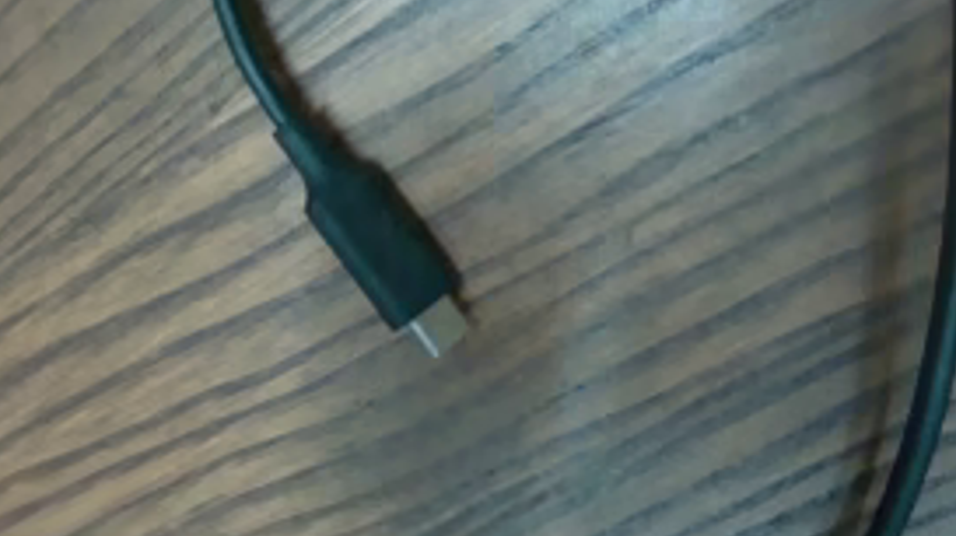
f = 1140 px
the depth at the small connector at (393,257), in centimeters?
Approximately 17.0 cm.

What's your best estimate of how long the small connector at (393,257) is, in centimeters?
close to 3.8 cm

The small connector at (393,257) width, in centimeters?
Somewhere near 1.3 cm.

